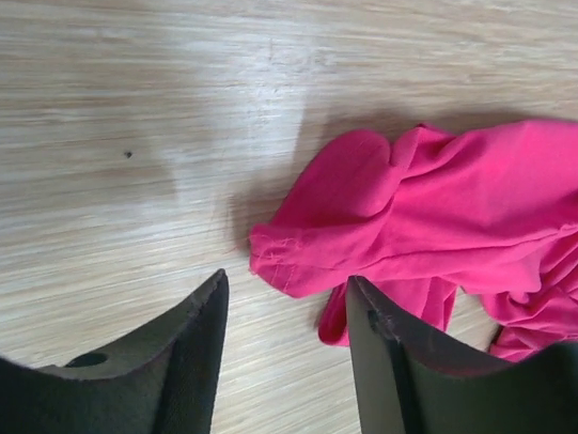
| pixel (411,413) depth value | 6.7 cm |
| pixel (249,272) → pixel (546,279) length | 29.9 cm |
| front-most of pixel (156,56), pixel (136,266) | pixel (156,56) |
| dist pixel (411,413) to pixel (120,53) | 12.7 cm |
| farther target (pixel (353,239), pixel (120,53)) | pixel (353,239) |
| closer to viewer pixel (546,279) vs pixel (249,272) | pixel (249,272) |
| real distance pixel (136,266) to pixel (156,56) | 8.4 cm |
